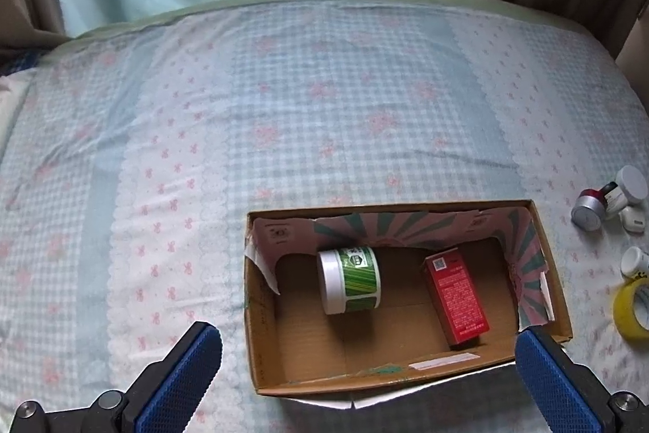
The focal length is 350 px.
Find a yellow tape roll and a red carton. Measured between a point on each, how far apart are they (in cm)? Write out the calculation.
Yellow tape roll: pixel (633, 326), depth ~ 39.1 cm
Red carton: pixel (459, 311), depth ~ 36.9 cm
Gap across the image ~ 29.2 cm
Depth gap = 39.1 - 36.9 = 2.2 cm
Distance = sqrt(gap across the image**2 + depth gap**2) = sqrt(29.2**2 + 2.2**2) = 29.3 cm
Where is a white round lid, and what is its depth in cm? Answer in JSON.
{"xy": [630, 177], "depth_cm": 48.6}
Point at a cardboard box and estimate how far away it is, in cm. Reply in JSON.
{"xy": [308, 355], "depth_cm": 36.6}
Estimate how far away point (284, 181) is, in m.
0.45
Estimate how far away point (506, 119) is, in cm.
54.2
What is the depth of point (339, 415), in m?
0.34
